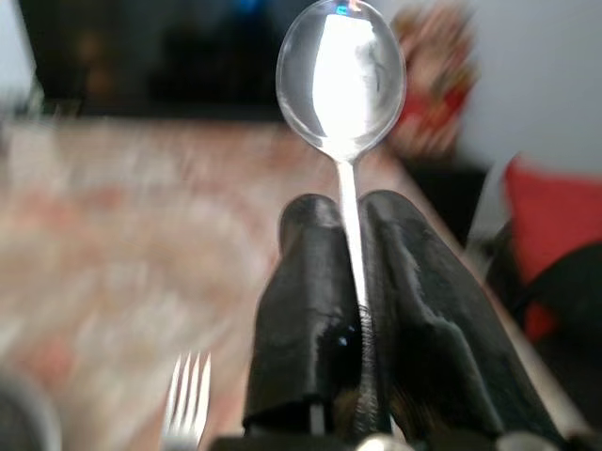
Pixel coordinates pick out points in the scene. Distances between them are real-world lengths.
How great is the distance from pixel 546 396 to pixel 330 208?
25.1 centimetres

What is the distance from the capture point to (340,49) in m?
0.123

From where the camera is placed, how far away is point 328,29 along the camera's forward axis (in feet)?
0.406

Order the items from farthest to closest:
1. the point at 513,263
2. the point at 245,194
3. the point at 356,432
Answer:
the point at 513,263 → the point at 245,194 → the point at 356,432

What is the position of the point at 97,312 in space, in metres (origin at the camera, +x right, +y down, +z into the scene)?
(-0.162, 0.071, 0.305)

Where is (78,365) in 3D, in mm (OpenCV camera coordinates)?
(-151, 97, 260)

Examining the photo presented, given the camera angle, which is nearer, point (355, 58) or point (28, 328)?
point (355, 58)

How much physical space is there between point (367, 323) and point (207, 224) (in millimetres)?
384

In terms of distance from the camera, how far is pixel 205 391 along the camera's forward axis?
0.243 m

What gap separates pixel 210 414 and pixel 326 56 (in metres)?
0.210

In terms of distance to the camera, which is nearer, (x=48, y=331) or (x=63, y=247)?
(x=48, y=331)

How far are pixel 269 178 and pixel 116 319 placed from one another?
0.319 m

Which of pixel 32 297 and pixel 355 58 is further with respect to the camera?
pixel 32 297

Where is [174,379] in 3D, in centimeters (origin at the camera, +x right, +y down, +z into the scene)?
(-8.2, 10.2, 25.1)

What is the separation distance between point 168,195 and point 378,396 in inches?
18.85

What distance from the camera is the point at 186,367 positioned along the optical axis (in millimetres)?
257

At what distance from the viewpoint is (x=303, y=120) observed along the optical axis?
0.402ft

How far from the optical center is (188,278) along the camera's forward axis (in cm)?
34.5

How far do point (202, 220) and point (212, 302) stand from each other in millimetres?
151

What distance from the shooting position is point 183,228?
0.425 m

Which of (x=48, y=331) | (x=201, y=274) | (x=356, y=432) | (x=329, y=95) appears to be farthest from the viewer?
(x=201, y=274)

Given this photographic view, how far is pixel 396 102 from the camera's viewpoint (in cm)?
12.1

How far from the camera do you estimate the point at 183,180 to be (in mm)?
550
